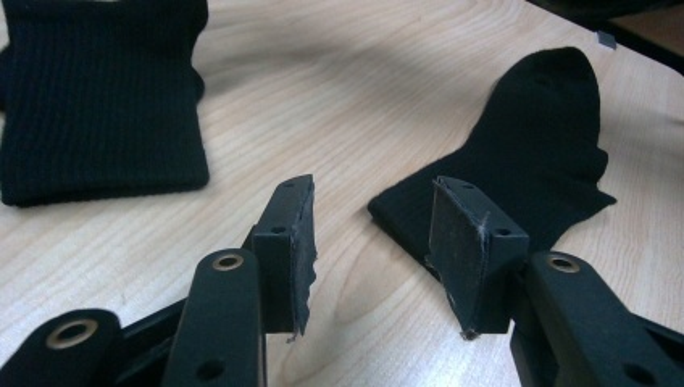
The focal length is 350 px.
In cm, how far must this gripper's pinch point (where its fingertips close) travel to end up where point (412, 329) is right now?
5.5

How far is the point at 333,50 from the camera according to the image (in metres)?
0.268

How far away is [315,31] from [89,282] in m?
0.239

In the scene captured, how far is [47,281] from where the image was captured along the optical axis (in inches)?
4.75

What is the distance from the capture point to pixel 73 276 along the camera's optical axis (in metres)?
0.123

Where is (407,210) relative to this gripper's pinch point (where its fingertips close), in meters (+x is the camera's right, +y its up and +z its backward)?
(0.022, -0.001, -0.055)

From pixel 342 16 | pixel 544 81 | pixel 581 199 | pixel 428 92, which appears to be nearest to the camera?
pixel 581 199

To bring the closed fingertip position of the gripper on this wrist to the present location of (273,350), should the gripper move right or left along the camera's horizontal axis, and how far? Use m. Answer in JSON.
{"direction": "left", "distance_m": 0.034}

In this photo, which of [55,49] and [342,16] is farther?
[342,16]

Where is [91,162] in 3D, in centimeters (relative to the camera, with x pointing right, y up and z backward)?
(-10.0, 1.3, -13.9)

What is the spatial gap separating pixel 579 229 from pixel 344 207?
136 mm

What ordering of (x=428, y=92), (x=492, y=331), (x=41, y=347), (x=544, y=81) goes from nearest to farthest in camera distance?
(x=41, y=347), (x=492, y=331), (x=428, y=92), (x=544, y=81)

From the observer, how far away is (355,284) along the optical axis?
0.476 ft

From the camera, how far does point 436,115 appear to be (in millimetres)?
241

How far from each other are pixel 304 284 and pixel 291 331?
0.037 feet

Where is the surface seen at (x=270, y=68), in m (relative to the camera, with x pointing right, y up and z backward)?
(-0.048, 0.084, -0.235)

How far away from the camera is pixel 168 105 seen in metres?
0.169

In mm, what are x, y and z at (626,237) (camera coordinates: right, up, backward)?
(164, -25, -200)

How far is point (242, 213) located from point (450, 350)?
0.103 m

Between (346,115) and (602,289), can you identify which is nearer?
(602,289)

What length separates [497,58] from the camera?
1.071ft

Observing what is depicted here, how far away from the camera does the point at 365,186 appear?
0.182 meters

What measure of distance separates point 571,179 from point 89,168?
0.248m

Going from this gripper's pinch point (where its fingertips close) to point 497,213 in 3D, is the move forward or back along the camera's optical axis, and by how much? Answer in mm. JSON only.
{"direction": "back", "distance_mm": 31}

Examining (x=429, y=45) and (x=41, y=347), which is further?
(x=429, y=45)

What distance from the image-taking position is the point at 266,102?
21.0 cm

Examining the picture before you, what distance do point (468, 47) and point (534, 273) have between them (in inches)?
12.37
